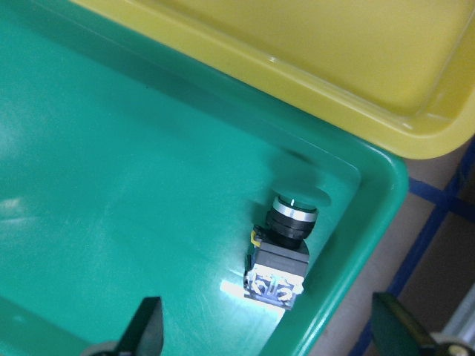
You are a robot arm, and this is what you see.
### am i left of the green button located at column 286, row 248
yes

